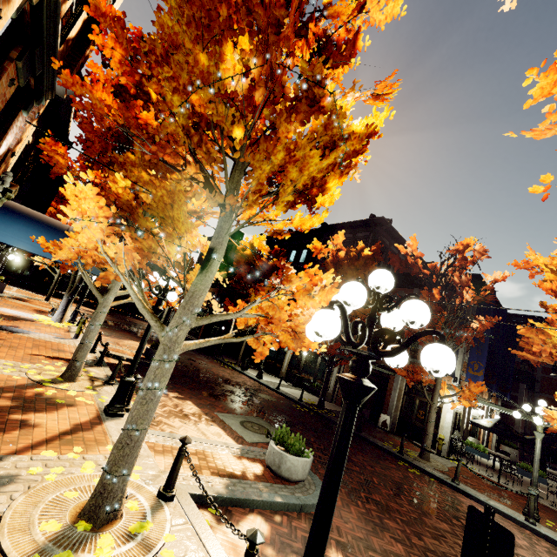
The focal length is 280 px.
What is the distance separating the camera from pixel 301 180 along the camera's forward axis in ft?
14.5

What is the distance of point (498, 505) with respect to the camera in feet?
29.9

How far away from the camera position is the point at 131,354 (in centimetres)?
1372

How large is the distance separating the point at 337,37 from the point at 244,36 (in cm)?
221

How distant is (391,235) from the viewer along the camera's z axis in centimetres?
2291

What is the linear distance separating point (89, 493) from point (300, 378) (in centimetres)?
1855

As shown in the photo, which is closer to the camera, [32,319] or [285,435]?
[285,435]

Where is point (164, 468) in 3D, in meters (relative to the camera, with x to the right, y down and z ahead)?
(-2.07, 3.44, 5.04)

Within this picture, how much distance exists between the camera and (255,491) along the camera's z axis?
523cm

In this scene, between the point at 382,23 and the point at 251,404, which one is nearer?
the point at 382,23

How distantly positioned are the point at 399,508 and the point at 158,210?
8.70 meters

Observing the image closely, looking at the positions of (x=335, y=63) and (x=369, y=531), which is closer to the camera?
(x=335, y=63)

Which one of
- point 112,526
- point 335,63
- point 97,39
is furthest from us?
point 335,63

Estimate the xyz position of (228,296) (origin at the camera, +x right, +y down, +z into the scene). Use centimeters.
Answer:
(-609, 217, 3388)

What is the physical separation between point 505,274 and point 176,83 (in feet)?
49.0

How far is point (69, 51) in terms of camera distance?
683 centimetres

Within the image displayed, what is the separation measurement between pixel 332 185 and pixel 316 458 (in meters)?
7.84

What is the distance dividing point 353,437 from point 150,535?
10.9 metres

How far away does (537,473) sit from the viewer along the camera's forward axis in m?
9.18

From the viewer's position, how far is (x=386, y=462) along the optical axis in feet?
33.7

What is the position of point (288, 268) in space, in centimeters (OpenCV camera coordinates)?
(14, -14, 392)

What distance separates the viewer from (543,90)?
2.54 m

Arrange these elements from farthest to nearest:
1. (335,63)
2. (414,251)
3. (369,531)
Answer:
(414,251), (369,531), (335,63)
